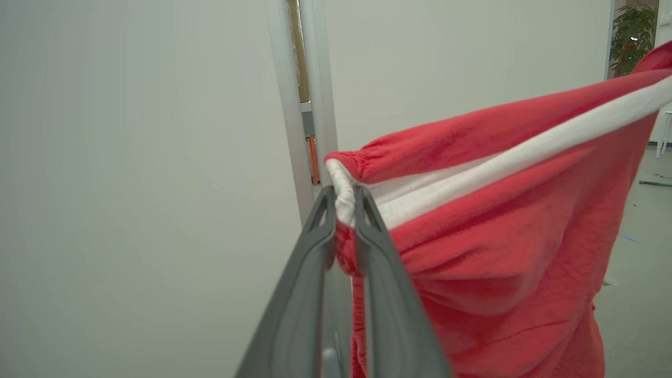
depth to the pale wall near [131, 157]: 36 cm
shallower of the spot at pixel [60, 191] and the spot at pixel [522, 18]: the spot at pixel [60, 191]
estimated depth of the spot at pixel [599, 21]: 61 cm
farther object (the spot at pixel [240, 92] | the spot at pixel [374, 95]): the spot at pixel [374, 95]
